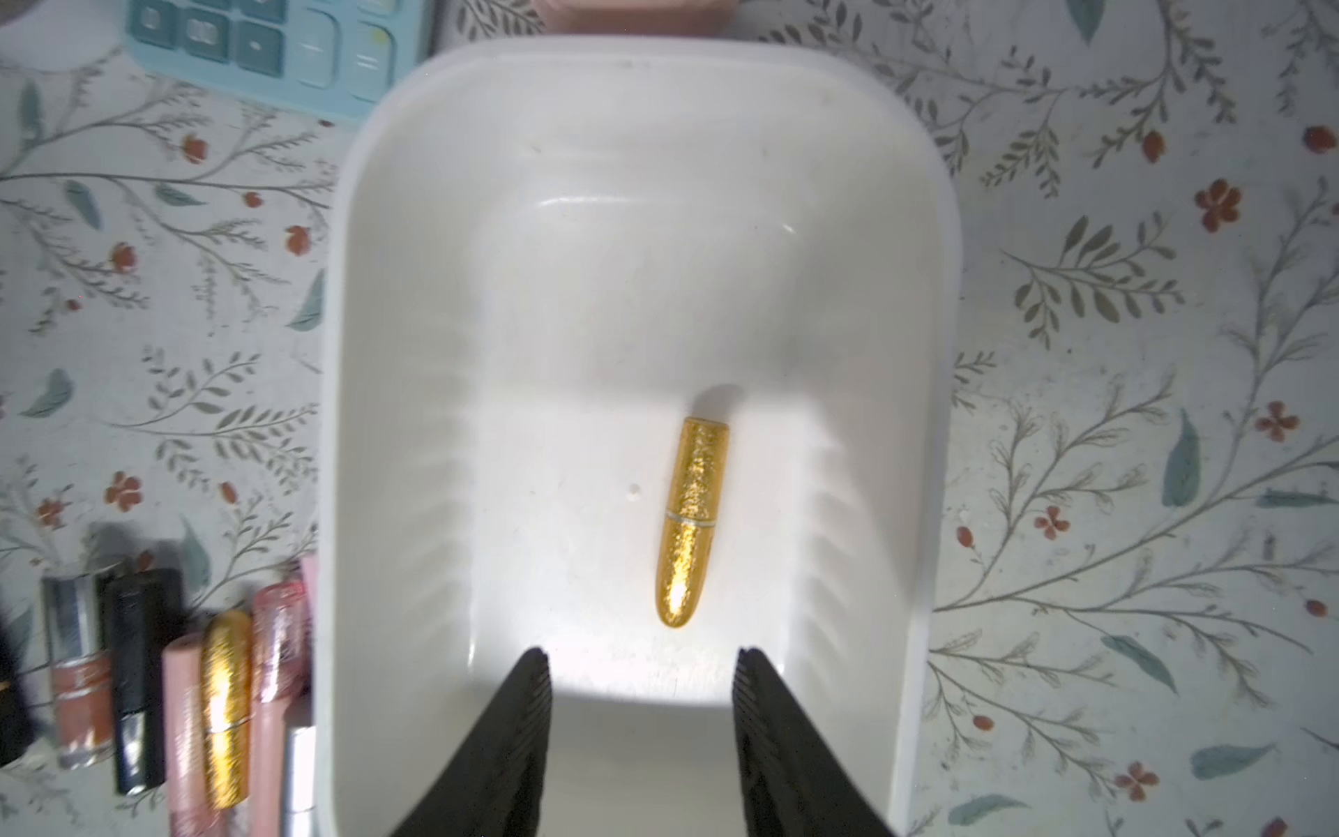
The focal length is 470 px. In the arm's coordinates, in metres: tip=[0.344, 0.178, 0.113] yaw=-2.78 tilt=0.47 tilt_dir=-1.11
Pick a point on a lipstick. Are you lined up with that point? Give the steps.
Lipstick: pixel (689, 521)
Going straight down, the gripper lands at: (663, 553)
Offset right in the picture ≈ 0.010 m
Offset up in the picture ≈ 0.012 m
Picture right, in the arm's axes = (cos(yaw), sin(yaw)) = (cos(-2.78), sin(-2.78)) = (-0.935, -0.354)
Picture up, in the arm's axes = (-sin(yaw), cos(yaw)) = (0.354, -0.935)
Move = offset right × picture right + offset up × picture up = 0.010 × (-0.935, -0.354) + 0.012 × (0.354, -0.935) = (-0.005, -0.015) m
New position = tip + move = (0.344, 0.178) + (-0.005, -0.015) = (0.339, 0.163) m
Length of the move = √((-0.005)² + (-0.015)²) = 0.016 m
Lined up (within 0.02 m)? 0.016 < 0.02, so yes
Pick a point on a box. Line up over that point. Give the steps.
Box: pixel (406, 326)
Going straight down, the gripper lands at: (663, 553)
Offset right in the picture ≈ -0.082 m
Offset up in the picture ≈ 0.075 m
Picture right, in the arm's axes = (cos(yaw), sin(yaw)) = (cos(-2.78), sin(-2.78)) = (-0.935, -0.354)
Picture up, in the arm's axes = (-sin(yaw), cos(yaw)) = (0.354, -0.935)
Move = offset right × picture right + offset up × picture up = -0.082 × (-0.935, -0.354) + 0.075 × (0.354, -0.935) = (0.103, -0.041) m
New position = tip + move = (0.344, 0.178) + (0.103, -0.041) = (0.447, 0.137) m
Length of the move = √(0.103² + (-0.041)²) = 0.111 m
Lined up already (within 0.02 m)? 0.111 ≥ 0.02, so no
